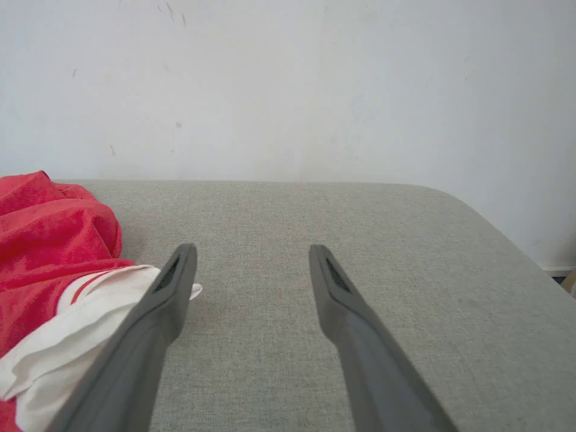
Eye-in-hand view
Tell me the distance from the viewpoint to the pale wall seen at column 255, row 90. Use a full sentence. The pale wall seen at column 255, row 90 has a depth from the camera of 462 millimeters.
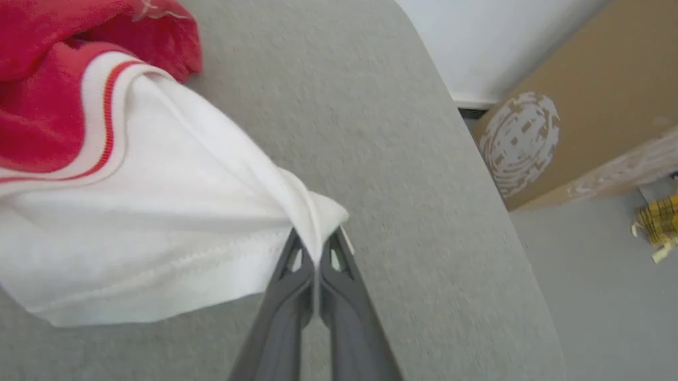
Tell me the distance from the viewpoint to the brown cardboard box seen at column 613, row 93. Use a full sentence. The brown cardboard box seen at column 613, row 93 has a depth from the camera of 566 millimeters.
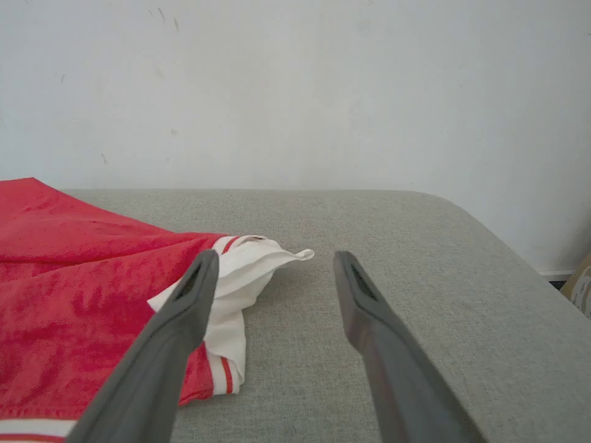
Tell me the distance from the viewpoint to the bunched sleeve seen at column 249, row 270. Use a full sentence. The bunched sleeve seen at column 249, row 270 has a depth from the camera of 212 millimeters.
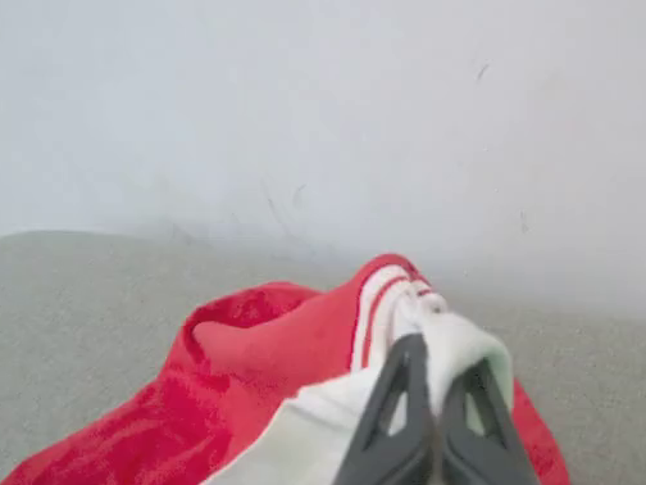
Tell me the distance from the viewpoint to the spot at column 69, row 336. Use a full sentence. The spot at column 69, row 336 has a depth from the camera of 473 millimeters.
